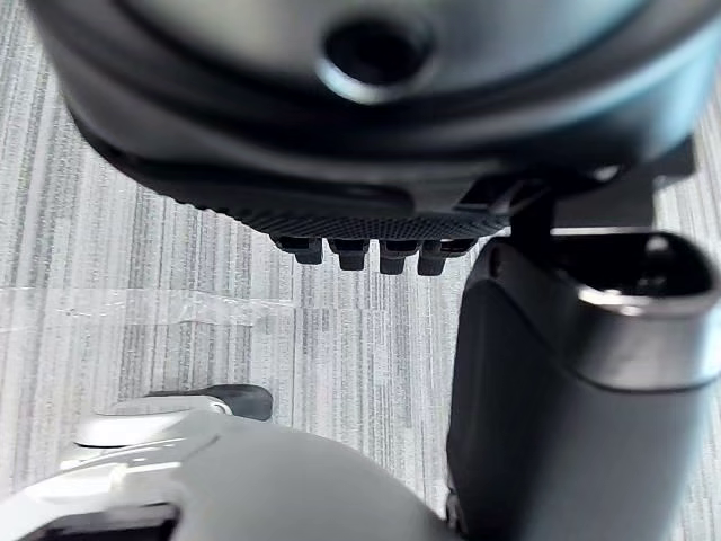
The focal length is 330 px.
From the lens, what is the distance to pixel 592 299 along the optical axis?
0.133ft

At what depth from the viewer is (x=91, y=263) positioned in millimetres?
503

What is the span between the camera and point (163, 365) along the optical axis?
1.646ft

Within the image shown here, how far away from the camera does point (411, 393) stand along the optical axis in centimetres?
57.1

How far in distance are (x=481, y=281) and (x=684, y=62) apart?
1.54 inches

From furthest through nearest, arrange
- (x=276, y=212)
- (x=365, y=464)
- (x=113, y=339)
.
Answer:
1. (x=113, y=339)
2. (x=365, y=464)
3. (x=276, y=212)

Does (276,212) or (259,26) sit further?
(276,212)

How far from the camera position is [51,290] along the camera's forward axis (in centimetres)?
48.8

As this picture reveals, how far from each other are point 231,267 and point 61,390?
0.938ft

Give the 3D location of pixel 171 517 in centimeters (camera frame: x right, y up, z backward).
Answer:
(-4.5, -5.0, -7.4)

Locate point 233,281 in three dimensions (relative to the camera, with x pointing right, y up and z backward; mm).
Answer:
(-228, 11, -541)

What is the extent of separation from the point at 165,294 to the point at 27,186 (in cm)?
26.1

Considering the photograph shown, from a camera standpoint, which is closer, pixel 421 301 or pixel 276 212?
pixel 276 212

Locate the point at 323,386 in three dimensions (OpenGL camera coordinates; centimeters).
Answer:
(-8.4, -15.9, -54.7)

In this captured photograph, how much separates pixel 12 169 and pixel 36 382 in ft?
1.058

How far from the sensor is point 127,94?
0.044 metres

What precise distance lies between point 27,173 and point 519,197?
0.727 meters

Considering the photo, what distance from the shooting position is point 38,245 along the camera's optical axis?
0.492m

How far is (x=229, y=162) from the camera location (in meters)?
0.051

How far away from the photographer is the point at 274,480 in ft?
0.223

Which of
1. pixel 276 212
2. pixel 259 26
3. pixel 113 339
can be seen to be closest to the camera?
pixel 259 26

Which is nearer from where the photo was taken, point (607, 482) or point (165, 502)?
point (607, 482)
